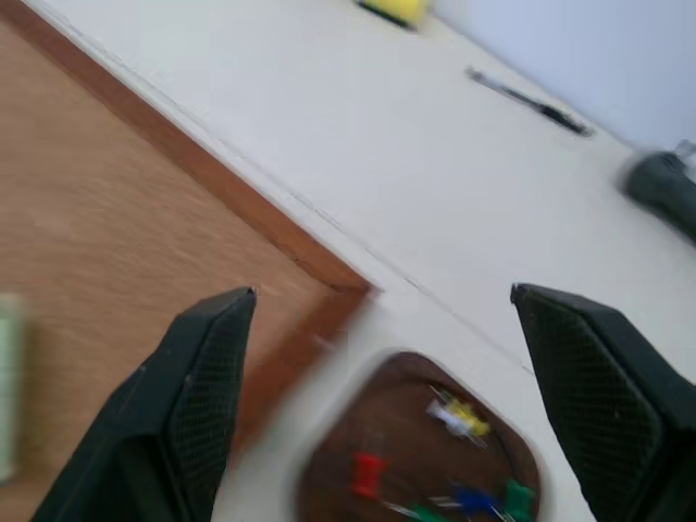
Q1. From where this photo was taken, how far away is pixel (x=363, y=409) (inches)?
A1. Its depth is about 6.6in.

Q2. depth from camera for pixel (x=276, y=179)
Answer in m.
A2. Close to 0.244m.

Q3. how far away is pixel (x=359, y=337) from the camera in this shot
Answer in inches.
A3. Pixel (x=359, y=337) sits about 7.9in away.

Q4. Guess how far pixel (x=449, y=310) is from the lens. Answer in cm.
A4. Somewhere near 23.5cm.

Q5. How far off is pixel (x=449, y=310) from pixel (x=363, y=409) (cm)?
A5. It's about 8.9cm.

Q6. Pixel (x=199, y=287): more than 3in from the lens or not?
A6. Yep.

